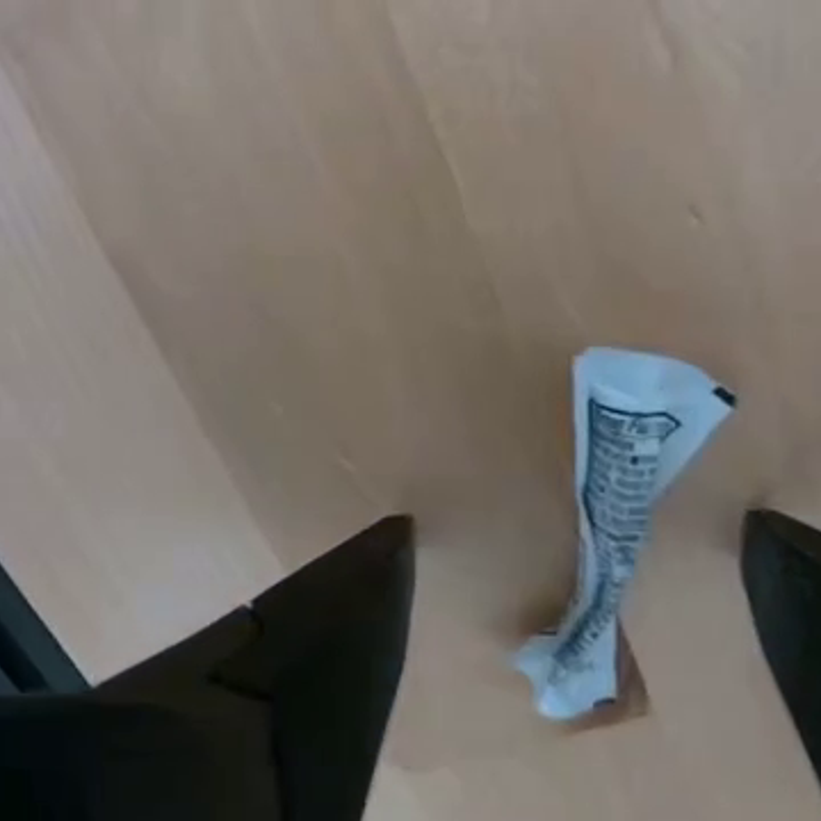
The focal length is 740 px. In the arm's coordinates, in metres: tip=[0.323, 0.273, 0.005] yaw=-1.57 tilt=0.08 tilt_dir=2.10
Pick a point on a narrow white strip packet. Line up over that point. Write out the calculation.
Narrow white strip packet: at (614, 537)
Spot straight below the gripper: (575, 539)
Gap right in the image ≈ 0.005 m
Gap up in the image ≈ 0.003 m
Image right, in the arm's axes = (cos(yaw), sin(yaw)) = (cos(-1.57), sin(-1.57)) = (0.001, -1.000)
Image up, in the arm's axes = (-sin(yaw), cos(yaw)) = (1.000, 0.001)
Move = gap right × image right + gap up × image up = 0.005 × (0.001, -1.000) + 0.003 × (1.000, 0.001) = (0.003, -0.005) m
New position = tip + move = (0.323, 0.273) + (0.003, -0.005) = (0.326, 0.268) m
Length of the move = √(0.003² + (-0.005)²) = 0.006 m
Lined up already (within 0.02 m)? 0.006 < 0.02, so yes
